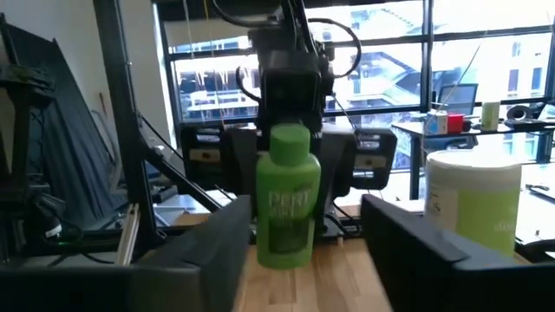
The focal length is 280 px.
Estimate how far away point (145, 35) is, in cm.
287.5
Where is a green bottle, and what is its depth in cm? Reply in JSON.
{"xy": [288, 167], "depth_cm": 15.3}
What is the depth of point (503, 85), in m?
3.267
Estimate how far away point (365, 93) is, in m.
3.485
